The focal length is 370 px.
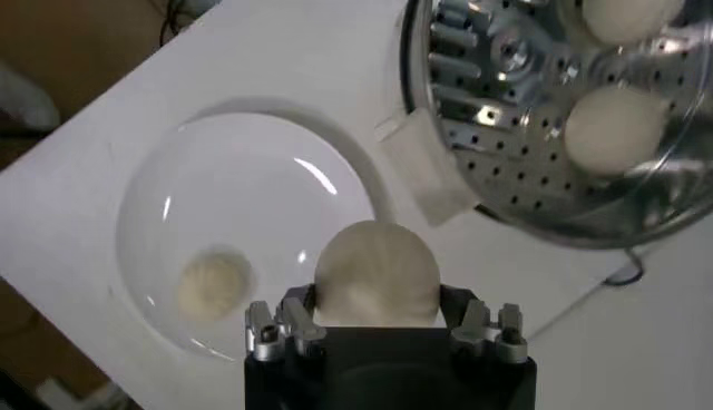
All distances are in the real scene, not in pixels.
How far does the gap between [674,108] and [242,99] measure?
1.471ft

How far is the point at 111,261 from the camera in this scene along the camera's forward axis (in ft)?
1.513

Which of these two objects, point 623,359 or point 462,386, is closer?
point 462,386

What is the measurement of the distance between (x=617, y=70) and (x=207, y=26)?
43.2cm

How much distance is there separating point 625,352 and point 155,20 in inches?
51.12

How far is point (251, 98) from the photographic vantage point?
0.441 metres

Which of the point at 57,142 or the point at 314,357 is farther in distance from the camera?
the point at 57,142

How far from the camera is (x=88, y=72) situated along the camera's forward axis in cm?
105.2

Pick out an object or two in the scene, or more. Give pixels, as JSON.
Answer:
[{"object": "held bun", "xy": [374, 271]}]

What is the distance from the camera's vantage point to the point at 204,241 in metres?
0.461

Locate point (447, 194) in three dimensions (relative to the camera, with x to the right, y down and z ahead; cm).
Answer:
(6.6, -0.9, 27.7)

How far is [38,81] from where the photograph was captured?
3.434 ft

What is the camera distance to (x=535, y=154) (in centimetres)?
33.5

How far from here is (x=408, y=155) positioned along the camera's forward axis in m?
0.270

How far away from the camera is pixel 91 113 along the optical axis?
428 millimetres

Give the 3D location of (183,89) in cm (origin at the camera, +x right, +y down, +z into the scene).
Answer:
(-21.2, -13.9, 43.2)

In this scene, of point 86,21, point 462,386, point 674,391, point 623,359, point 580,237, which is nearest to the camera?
point 462,386

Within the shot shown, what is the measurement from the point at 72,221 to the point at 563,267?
65.3 cm
